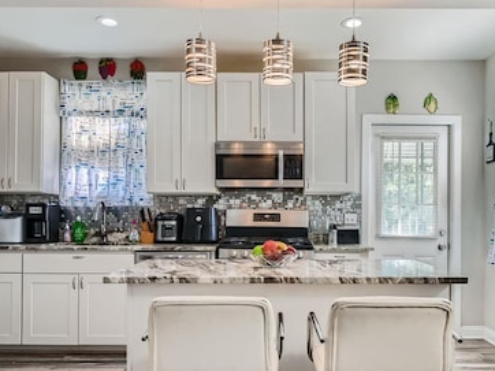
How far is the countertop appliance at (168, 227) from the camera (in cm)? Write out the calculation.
Edge pixels: (168, 212), (168, 243)
Real span ≈ 28.0 cm
Apparent span = 243 − 212 = 31 px
Focal length ≈ 500 px
Depth = focal length × real span / apparent span = 500 × 28.0 / 31 = 451.6 cm
